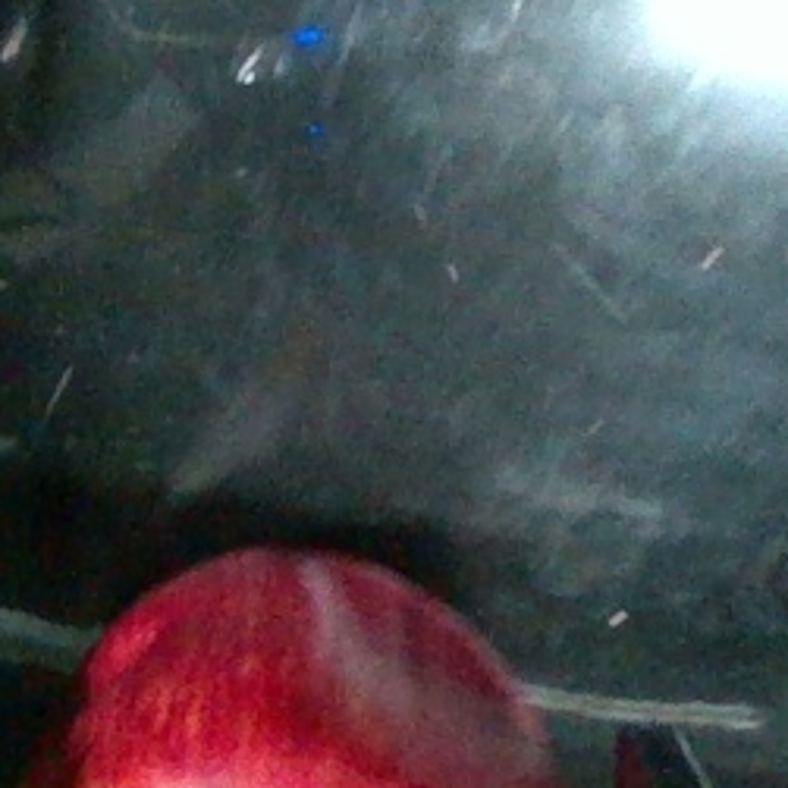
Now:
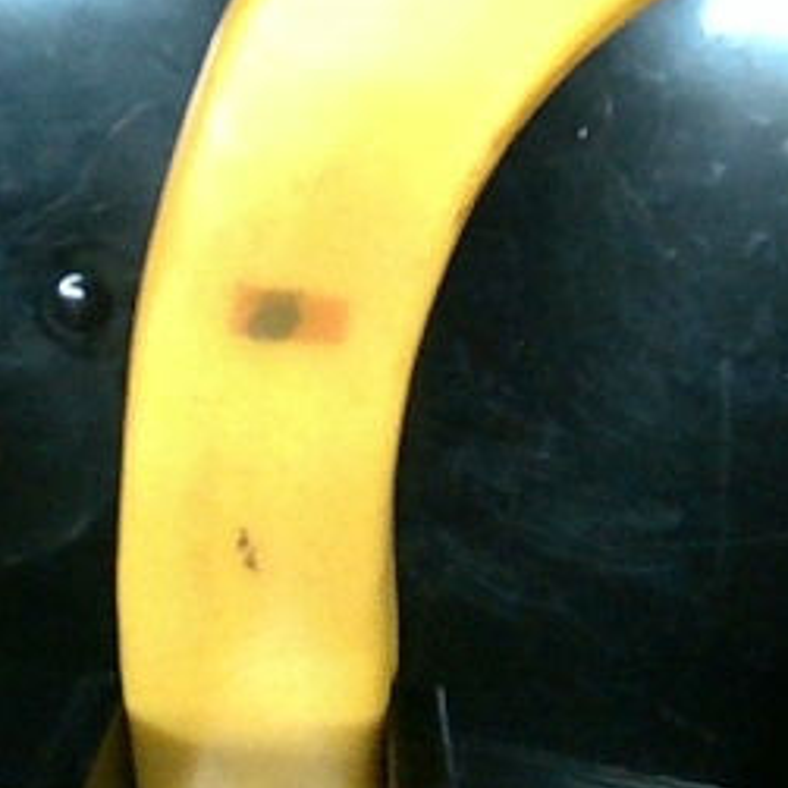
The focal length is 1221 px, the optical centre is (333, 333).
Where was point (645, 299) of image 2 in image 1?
out of view
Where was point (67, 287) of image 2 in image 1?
out of view
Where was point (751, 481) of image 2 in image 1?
out of view
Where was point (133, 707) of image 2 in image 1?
moved
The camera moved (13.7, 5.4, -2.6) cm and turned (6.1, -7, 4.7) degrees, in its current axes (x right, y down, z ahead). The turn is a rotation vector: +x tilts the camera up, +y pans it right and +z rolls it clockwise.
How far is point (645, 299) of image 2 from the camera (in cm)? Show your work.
Match in image 1: out of view, so can't triangulate
Depth by eye ≈ 18.3 cm
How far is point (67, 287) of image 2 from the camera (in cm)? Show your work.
Match in image 1: out of view, so can't triangulate
Depth by eye ≈ 19.4 cm
